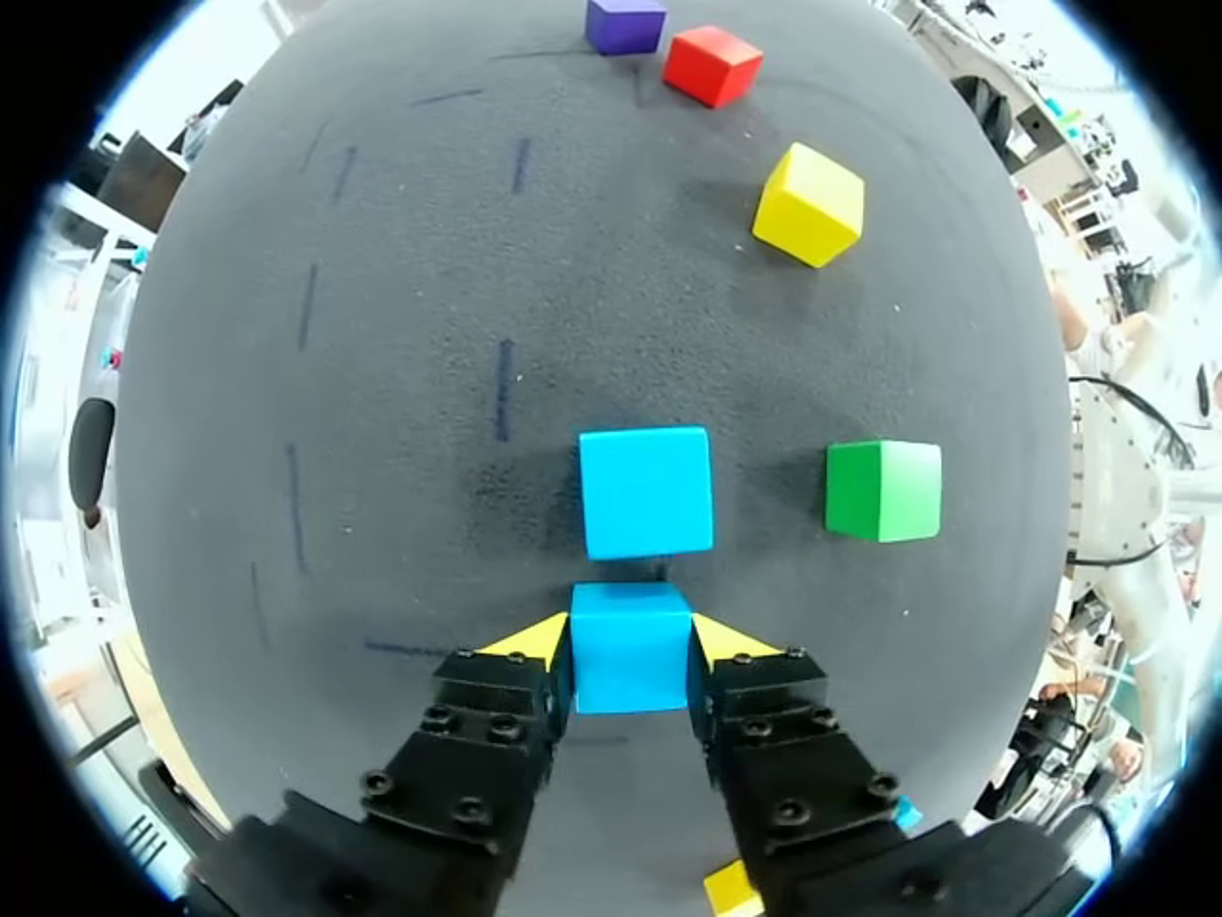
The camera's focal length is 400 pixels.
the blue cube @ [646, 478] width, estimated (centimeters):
3.0
